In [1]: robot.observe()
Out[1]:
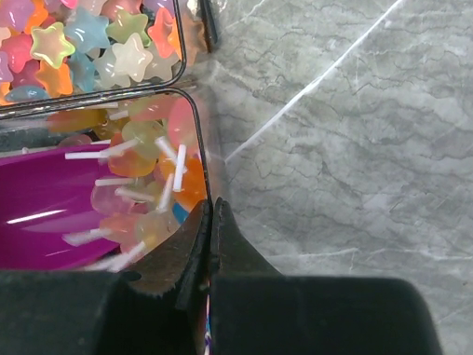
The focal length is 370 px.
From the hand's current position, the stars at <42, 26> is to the left.
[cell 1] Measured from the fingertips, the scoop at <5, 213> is 10.3 cm away.
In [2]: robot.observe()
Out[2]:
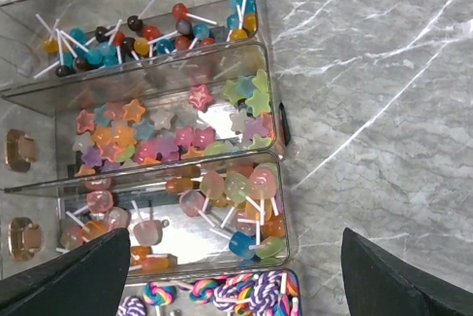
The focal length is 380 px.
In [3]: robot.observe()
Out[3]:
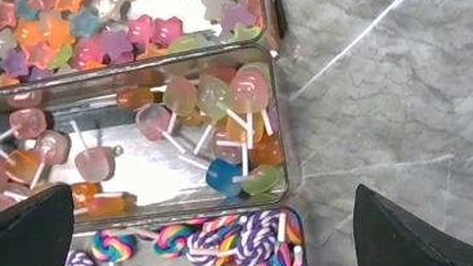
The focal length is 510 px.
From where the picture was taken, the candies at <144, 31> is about 32.0 cm away.
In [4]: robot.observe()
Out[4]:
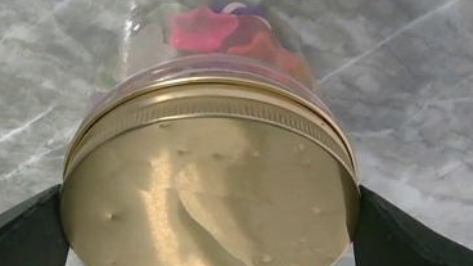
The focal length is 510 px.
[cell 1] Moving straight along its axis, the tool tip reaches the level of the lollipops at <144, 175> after 2.3 cm.
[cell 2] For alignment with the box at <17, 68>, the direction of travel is left.
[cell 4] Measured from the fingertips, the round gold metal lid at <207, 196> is 2.2 cm away.
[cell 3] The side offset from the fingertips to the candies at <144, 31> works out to 4.9 cm left.
